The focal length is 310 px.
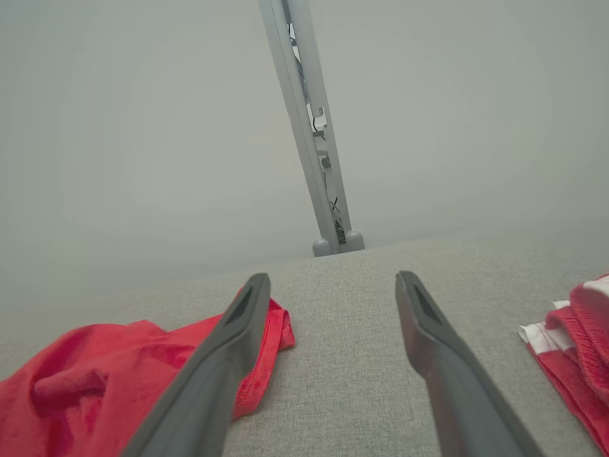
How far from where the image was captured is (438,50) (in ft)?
1.734

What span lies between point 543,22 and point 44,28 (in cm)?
82.8

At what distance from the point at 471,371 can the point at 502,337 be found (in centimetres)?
20.3

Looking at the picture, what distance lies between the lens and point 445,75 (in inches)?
21.43

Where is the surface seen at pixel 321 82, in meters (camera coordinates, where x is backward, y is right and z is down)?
(-0.573, 0.031, -0.256)

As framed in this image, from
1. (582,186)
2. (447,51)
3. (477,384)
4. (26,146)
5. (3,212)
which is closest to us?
(477,384)

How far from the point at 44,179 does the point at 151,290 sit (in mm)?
450

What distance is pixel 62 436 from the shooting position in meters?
0.191

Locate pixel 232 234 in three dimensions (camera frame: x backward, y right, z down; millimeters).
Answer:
(-718, -162, 15)

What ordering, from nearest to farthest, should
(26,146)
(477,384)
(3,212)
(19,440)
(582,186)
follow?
(477,384), (19,440), (582,186), (26,146), (3,212)

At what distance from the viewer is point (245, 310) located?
8.8 cm

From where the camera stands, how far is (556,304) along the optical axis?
0.760 feet

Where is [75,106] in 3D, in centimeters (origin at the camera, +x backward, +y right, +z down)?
(-61.7, -42.2, -22.4)

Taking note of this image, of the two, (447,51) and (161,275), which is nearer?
(447,51)

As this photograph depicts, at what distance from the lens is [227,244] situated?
729 millimetres

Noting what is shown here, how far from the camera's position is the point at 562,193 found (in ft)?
2.012

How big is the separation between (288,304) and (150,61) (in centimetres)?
50.7

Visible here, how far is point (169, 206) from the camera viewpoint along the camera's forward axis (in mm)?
697

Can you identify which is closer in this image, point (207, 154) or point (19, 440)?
point (19, 440)

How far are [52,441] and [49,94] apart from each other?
644 millimetres

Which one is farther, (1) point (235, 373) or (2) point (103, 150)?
(2) point (103, 150)

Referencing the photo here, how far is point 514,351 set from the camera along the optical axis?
20.9cm

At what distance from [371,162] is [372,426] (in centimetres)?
51.8
